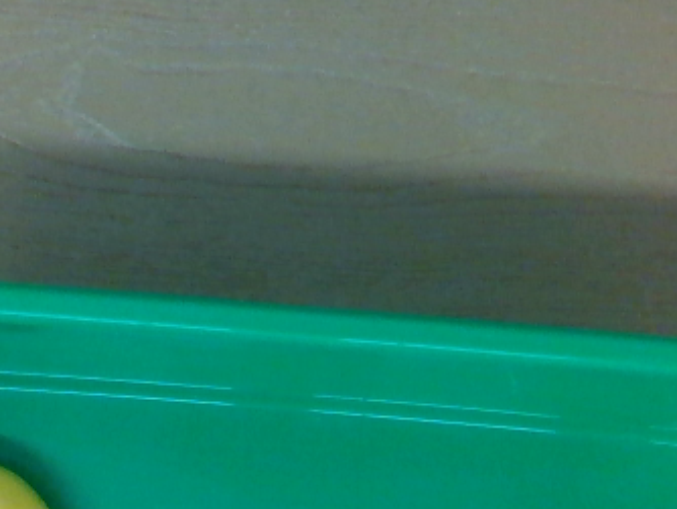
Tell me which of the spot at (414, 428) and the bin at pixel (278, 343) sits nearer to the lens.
bin at pixel (278, 343)
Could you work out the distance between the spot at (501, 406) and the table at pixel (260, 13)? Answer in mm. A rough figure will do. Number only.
196
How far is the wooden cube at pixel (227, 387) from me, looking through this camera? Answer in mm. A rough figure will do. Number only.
No wooden cube in this image.
